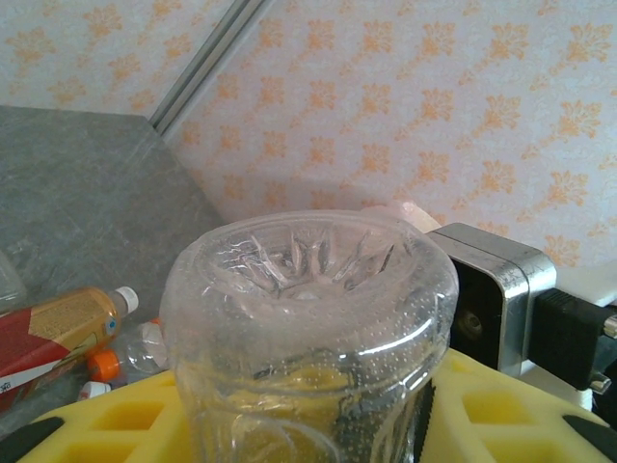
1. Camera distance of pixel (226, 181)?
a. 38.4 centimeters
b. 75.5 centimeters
b
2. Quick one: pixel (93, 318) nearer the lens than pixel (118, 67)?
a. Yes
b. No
a
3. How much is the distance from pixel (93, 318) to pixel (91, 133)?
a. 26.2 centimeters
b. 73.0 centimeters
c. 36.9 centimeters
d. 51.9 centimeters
c
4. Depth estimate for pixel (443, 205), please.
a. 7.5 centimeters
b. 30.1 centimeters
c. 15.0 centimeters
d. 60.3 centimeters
d
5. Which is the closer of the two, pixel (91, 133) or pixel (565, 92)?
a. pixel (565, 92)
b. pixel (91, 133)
a
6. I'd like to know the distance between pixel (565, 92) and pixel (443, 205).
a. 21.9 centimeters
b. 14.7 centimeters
a
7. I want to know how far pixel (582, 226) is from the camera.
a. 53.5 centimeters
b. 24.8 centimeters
a
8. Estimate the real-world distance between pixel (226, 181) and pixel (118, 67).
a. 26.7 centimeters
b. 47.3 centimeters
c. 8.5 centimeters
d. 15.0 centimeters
a
